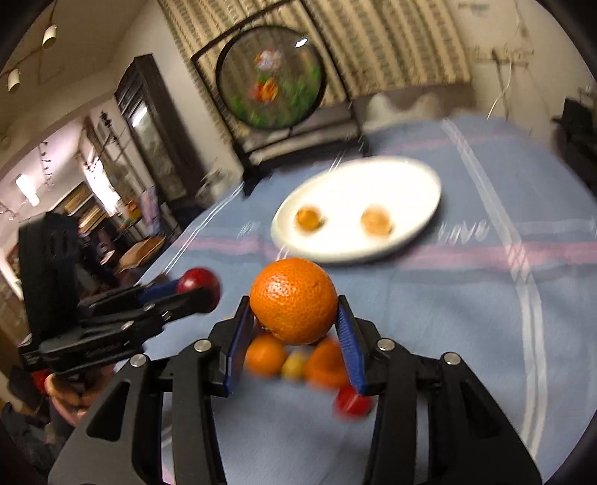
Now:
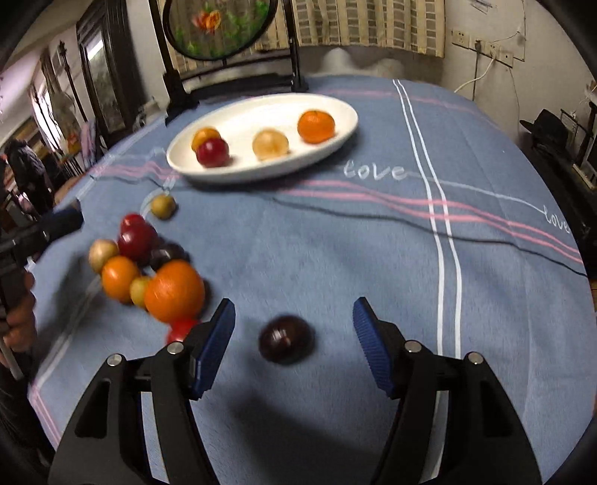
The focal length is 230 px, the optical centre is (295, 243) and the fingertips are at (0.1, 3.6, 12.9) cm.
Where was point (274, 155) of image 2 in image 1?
[383, 229]
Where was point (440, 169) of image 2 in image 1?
[510, 211]
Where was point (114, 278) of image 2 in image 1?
[263, 360]
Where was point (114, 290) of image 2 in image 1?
[262, 371]
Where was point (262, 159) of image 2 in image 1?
[373, 235]
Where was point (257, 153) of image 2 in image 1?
[368, 230]
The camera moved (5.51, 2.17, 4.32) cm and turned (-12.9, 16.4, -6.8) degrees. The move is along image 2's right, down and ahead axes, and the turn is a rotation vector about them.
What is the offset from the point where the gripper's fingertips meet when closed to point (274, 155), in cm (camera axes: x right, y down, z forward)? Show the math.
Same point in image 1: (383, 229)
Lens distortion: too large to triangulate
Depth ≈ 22.7 cm
Right of the camera ≈ -2.2 cm
Down from the camera ≈ -9.3 cm
Offset = (right, down, depth) - fingertips = (-2.2, -9.3, 22.7) - (0.1, 3.6, 12.9) = (-2.3, -12.9, 9.8) cm
Would closing now pinch that exact spot? no
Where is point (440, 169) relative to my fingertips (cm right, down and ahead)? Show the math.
Same point in image 1: (510, 211)
Lens distortion: too large to triangulate
Depth ≈ 20.2 cm
Right of the camera ≈ 15.6 cm
Down from the camera ≈ -8.0 cm
Offset = (right, down, depth) - fingertips = (15.6, -8.0, 20.2) - (0.1, 3.6, 12.9) = (15.5, -11.6, 7.3) cm
Would closing now pinch that exact spot? no
